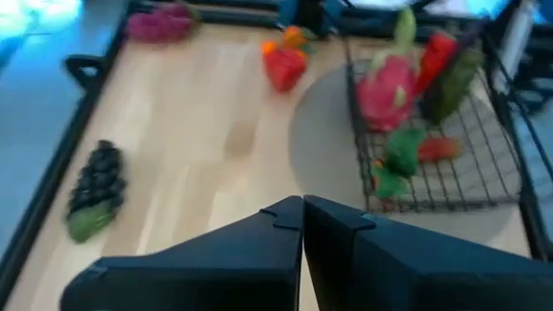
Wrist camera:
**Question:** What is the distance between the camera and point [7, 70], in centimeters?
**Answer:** About 167.3cm.

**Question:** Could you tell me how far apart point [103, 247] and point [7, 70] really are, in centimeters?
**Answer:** About 187.2cm.

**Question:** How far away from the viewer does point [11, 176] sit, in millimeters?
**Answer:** About 1349mm.

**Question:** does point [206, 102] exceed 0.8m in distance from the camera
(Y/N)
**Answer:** N.

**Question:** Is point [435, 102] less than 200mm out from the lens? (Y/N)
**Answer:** N.

